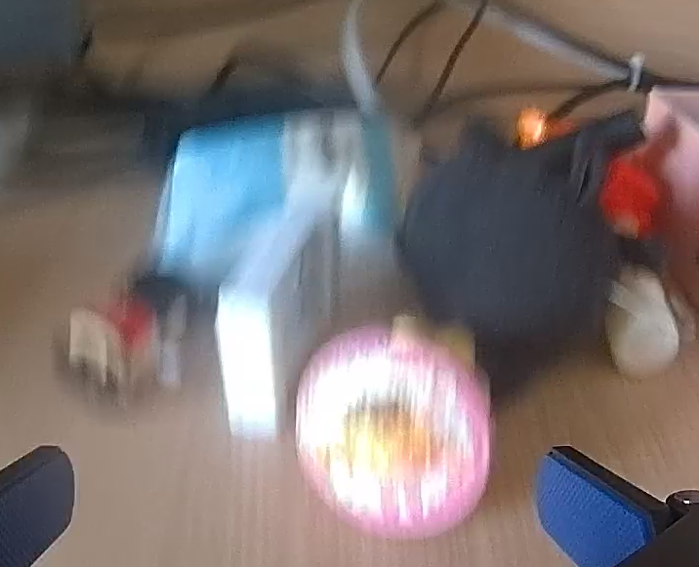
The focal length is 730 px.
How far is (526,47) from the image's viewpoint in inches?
16.79

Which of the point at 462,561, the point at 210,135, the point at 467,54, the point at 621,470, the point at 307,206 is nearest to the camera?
the point at 462,561

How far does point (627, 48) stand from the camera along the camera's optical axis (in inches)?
17.30

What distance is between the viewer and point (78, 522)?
0.202 m

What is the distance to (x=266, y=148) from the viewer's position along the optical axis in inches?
12.46

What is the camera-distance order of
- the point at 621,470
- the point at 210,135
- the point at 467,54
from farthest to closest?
the point at 467,54 > the point at 210,135 > the point at 621,470

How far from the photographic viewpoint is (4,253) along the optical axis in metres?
0.331

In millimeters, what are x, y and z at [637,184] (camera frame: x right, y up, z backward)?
(124, 42, -295)

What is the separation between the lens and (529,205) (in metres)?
0.237

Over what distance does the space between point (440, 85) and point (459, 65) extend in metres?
0.017

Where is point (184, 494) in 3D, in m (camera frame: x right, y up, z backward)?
(-0.050, -0.065, -0.214)

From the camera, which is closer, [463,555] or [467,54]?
[463,555]

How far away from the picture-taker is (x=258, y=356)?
0.225 meters

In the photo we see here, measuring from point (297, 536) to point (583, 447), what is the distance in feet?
0.319

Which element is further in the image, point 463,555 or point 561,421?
point 561,421

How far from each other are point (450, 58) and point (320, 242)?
8.84 inches

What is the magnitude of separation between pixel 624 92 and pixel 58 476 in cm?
41.1

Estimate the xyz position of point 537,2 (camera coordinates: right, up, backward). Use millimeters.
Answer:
(119, 175, -425)

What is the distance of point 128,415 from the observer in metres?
0.242

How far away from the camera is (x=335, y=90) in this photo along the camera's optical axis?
1.248ft

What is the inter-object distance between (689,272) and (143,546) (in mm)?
234

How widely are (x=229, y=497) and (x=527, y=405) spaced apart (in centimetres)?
10.5

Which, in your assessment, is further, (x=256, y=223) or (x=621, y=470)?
(x=256, y=223)
